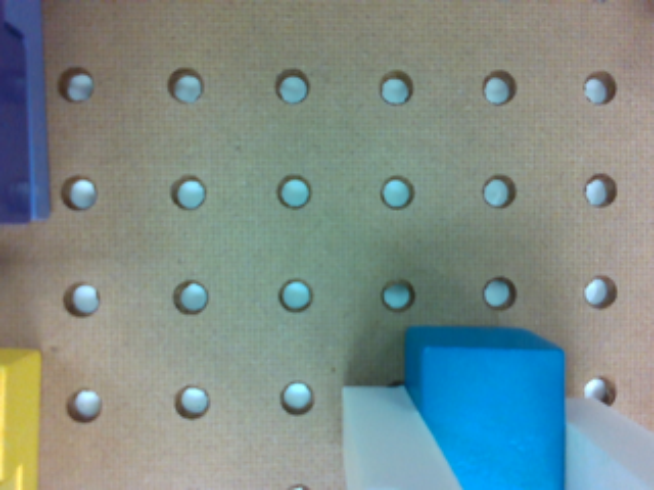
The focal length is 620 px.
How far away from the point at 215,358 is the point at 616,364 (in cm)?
10.0

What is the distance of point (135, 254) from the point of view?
0.494 feet

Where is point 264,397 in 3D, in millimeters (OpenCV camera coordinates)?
(-16, 37, 153)

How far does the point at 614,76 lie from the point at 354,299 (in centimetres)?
8.5

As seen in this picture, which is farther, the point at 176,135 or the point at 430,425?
the point at 176,135

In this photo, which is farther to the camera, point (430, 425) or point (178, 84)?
point (178, 84)

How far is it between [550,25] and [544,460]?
10.2cm

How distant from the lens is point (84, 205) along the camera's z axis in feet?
0.497

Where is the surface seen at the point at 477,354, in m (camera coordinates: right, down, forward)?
(0.030, 0.022, 0.128)

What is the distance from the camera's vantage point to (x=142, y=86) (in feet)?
0.491

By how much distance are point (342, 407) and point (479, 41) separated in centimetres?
9.6

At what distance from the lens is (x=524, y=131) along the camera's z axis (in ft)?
0.511

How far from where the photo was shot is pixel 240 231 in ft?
0.499

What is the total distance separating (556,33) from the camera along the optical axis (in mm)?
156

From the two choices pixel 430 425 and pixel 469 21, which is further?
pixel 469 21

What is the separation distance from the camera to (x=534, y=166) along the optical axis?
0.156m

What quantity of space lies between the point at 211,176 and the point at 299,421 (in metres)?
0.063

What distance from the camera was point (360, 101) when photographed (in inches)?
6.03

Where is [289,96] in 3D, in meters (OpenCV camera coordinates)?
(-0.010, -0.036, 0.155)

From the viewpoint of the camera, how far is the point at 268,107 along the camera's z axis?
15.2 centimetres

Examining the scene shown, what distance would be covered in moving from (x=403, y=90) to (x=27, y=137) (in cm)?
8.7
